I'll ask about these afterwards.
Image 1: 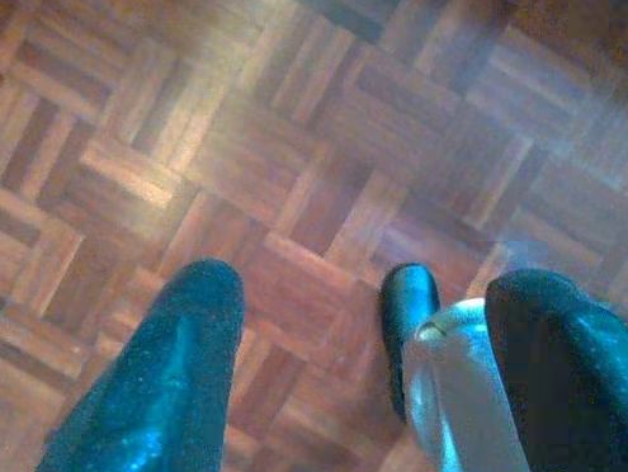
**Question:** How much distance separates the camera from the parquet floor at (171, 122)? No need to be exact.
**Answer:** Approximately 639mm

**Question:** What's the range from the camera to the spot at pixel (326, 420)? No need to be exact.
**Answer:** Approximately 648mm

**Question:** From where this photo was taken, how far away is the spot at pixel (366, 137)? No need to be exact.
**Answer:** Approximately 639mm

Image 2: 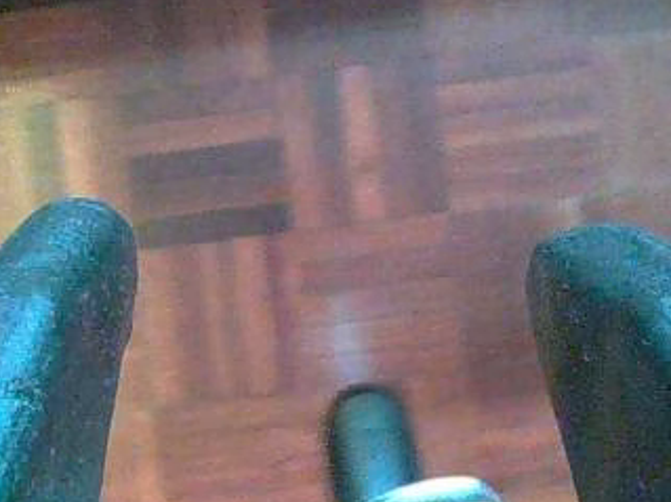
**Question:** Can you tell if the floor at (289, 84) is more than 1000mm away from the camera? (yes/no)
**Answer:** No

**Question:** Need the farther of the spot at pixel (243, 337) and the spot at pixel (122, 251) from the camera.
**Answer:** The spot at pixel (243, 337)

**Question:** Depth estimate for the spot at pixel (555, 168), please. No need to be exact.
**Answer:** Approximately 700mm

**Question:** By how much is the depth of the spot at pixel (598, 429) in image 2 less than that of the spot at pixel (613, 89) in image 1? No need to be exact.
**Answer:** 552mm

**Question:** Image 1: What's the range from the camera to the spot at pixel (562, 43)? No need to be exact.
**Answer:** Approximately 640mm

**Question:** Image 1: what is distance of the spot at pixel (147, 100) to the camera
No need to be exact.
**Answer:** Approximately 642mm

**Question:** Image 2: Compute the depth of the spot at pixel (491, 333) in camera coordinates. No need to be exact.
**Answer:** Approximately 698mm

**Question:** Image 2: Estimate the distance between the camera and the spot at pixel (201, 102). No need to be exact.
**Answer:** Approximately 689mm

